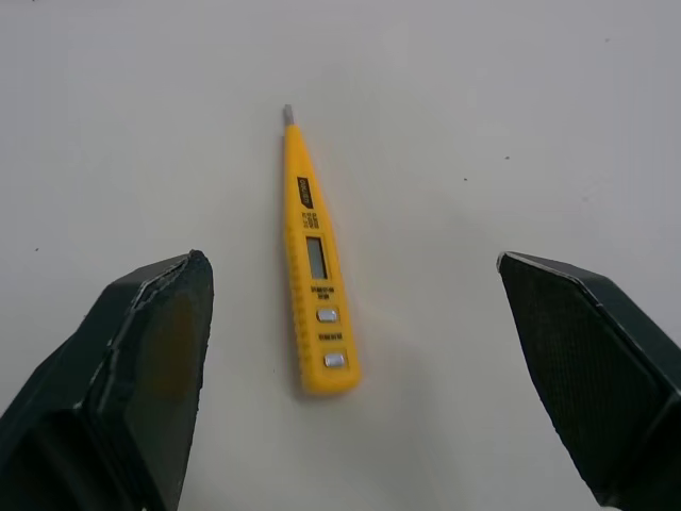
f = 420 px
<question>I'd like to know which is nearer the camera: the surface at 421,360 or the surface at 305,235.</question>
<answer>surface at 421,360</answer>
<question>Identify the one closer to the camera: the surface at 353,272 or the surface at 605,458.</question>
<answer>surface at 605,458</answer>
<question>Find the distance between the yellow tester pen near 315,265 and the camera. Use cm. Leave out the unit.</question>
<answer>15.3</answer>
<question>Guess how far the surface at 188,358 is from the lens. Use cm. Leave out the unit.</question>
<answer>7.9</answer>
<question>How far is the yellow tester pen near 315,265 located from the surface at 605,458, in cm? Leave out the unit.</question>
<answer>10.6</answer>
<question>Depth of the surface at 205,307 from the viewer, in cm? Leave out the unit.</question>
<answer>9.4</answer>
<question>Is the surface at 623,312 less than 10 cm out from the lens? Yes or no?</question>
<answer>yes</answer>
